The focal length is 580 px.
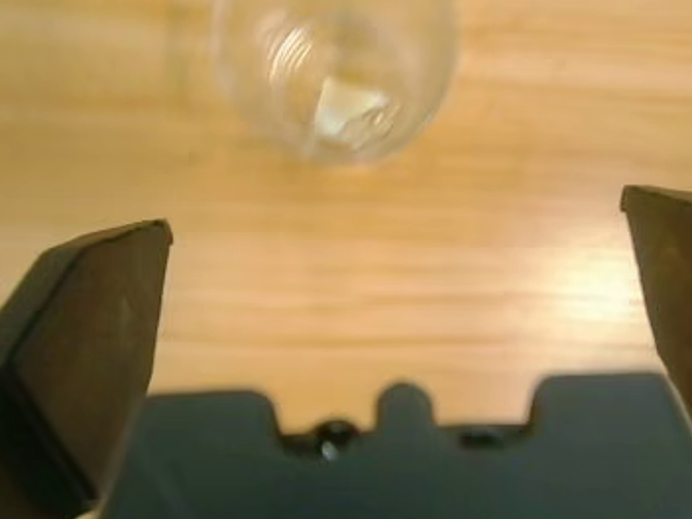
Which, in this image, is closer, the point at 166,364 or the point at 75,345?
the point at 75,345

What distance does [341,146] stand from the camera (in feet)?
0.852

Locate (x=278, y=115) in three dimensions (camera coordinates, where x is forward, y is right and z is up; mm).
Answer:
(259, -30, 64)

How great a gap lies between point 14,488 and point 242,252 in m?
0.190

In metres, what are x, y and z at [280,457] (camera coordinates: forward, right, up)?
(0.052, -0.006, -0.017)

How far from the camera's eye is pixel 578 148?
0.256m

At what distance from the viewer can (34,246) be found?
26.9cm

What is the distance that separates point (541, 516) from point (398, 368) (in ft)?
0.741

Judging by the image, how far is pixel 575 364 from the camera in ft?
0.873

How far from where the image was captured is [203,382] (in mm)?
273

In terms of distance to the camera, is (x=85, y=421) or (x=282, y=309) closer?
(x=85, y=421)

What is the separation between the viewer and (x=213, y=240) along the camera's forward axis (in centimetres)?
26.6

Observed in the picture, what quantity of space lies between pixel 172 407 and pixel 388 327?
213 mm

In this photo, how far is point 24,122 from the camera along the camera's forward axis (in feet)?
0.864

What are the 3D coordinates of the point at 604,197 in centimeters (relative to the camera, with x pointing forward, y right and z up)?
(25.7, 11.8, 2.8)

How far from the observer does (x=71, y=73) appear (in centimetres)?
26.0

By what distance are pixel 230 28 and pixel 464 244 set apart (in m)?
0.140

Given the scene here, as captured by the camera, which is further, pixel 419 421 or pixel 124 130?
pixel 124 130

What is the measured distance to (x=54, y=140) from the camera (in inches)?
10.38

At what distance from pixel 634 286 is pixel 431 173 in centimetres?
10.8

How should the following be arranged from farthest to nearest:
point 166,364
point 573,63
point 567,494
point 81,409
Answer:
point 166,364, point 573,63, point 81,409, point 567,494

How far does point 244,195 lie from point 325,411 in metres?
0.106

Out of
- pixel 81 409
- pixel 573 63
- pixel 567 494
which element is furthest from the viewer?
pixel 573 63
